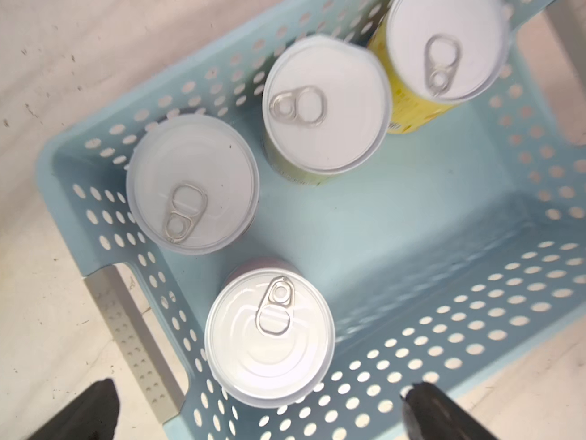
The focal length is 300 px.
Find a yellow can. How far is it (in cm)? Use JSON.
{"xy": [441, 42], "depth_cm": 18.0}
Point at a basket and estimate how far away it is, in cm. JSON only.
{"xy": [462, 246], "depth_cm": 24.1}
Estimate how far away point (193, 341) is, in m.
0.205
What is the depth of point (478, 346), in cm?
17.2
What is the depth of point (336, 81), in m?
0.176
